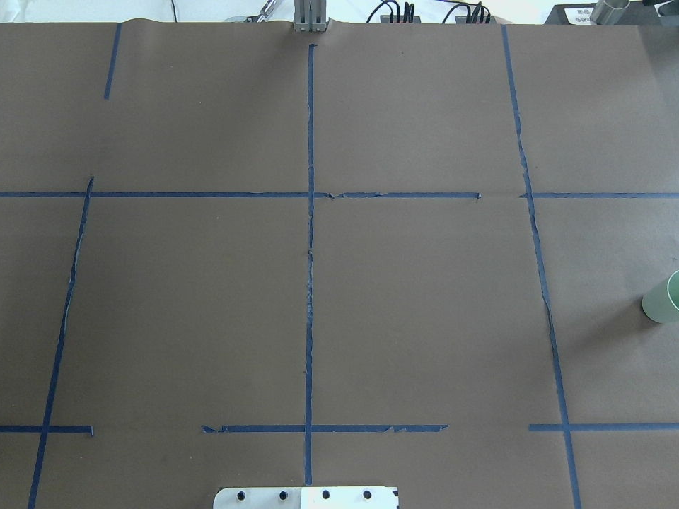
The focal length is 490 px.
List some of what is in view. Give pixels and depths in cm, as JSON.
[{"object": "silver metal cylinder", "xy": [605, 12], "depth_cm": 107.6}, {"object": "aluminium frame post", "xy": [308, 15], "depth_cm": 98.9}]
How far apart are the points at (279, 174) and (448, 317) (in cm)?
39.8
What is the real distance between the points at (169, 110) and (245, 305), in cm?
42.6
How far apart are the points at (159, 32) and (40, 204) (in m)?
0.43
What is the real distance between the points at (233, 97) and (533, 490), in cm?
86.2
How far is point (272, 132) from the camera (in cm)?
94.3
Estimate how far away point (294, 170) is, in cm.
91.9
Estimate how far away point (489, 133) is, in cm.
94.7
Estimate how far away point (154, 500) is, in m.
0.71
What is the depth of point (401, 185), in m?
0.91
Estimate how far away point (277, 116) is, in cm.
95.9
